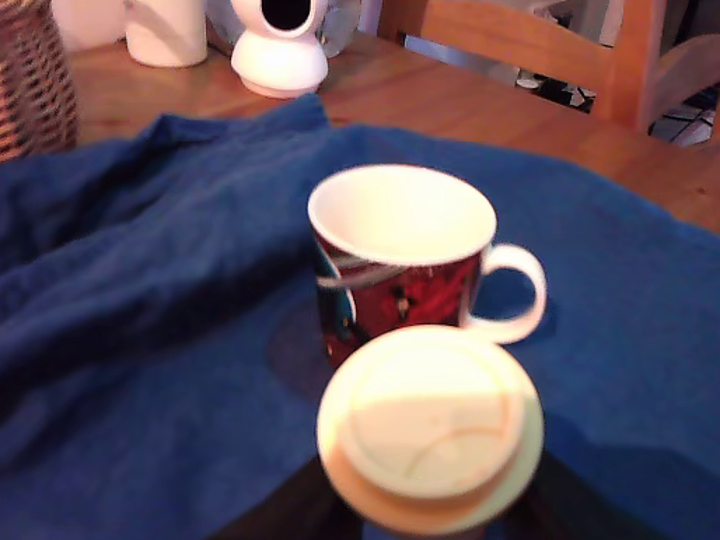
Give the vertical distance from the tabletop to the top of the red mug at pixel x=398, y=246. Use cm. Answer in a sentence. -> Its top is 6.7 centimetres up.
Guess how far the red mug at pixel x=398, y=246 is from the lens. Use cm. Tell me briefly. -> Looks like 30.9 centimetres.
